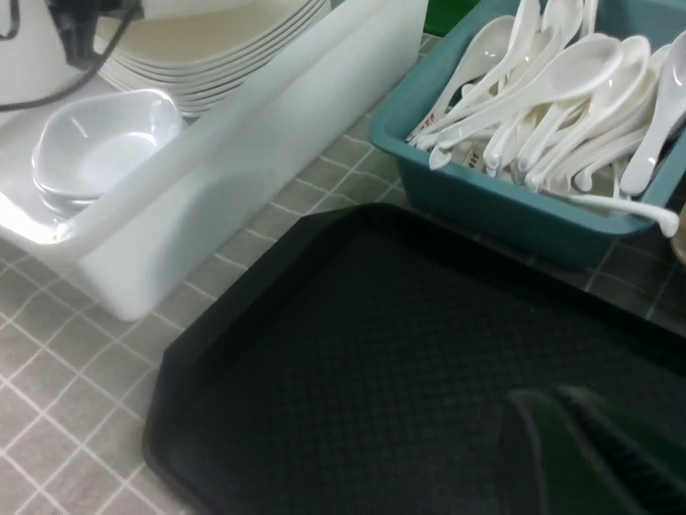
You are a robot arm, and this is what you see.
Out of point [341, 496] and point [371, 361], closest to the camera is point [341, 496].
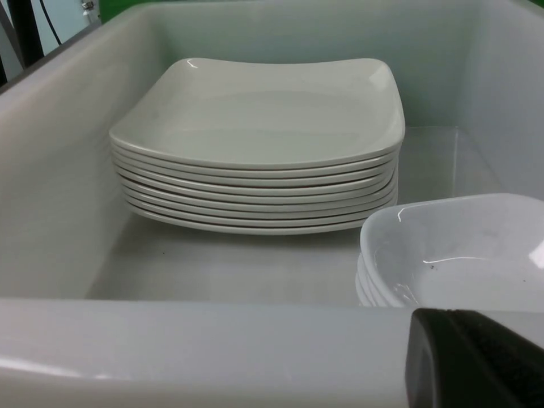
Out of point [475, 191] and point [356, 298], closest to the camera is point [356, 298].
